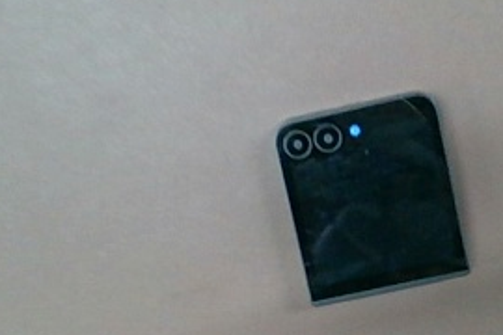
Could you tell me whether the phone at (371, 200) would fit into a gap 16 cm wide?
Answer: yep
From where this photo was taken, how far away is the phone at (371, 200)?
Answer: Looks like 31.4 cm.
